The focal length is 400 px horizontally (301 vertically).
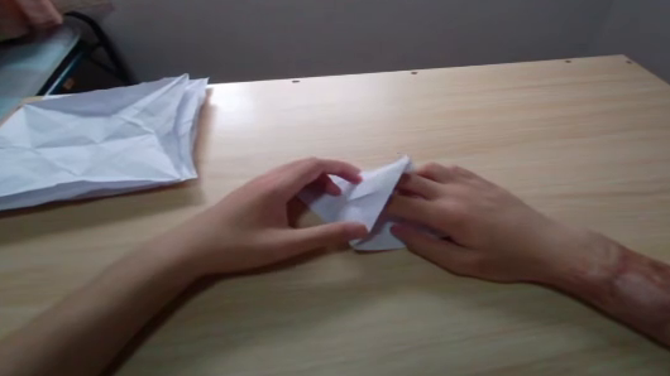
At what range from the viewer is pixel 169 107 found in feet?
1.658

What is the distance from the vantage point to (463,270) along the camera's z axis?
351 mm

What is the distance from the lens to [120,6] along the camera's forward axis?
0.965m

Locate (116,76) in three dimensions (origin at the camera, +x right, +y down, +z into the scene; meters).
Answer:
(-0.594, -0.400, 1.109)

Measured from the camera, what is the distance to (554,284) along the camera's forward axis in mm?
332

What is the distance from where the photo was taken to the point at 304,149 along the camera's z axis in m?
0.487

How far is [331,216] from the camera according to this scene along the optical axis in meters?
0.417

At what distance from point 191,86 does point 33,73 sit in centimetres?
54.2

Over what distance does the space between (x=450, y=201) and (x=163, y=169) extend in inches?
11.32

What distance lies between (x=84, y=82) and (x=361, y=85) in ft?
2.370

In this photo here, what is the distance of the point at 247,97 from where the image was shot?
1.832 feet

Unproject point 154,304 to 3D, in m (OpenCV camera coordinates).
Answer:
(-0.118, 0.096, 0.339)

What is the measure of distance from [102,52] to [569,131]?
113.8 cm

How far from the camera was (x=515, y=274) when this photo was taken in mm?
340

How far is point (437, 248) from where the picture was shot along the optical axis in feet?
1.184

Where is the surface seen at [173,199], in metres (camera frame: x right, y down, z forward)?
(-0.158, 0.010, 0.456)
